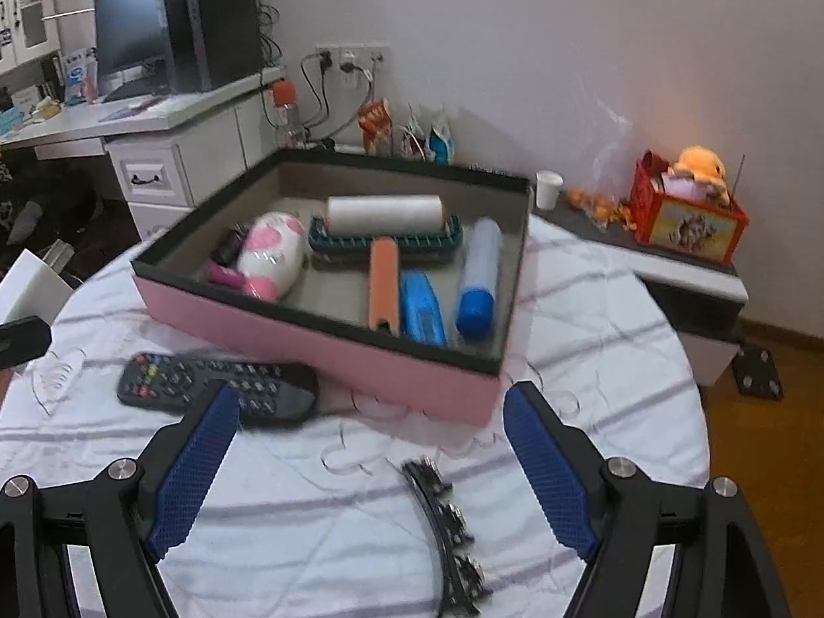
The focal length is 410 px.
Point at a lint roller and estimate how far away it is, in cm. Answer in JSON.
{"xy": [374, 213], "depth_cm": 34.1}
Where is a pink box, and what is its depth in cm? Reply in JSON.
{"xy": [318, 327], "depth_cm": 22.6}
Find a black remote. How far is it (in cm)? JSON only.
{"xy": [278, 395], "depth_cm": 23.5}
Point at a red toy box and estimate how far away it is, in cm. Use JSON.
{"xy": [708, 231], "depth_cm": 77.4}
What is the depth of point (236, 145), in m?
1.083
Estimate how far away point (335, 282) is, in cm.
32.9
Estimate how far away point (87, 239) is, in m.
1.382
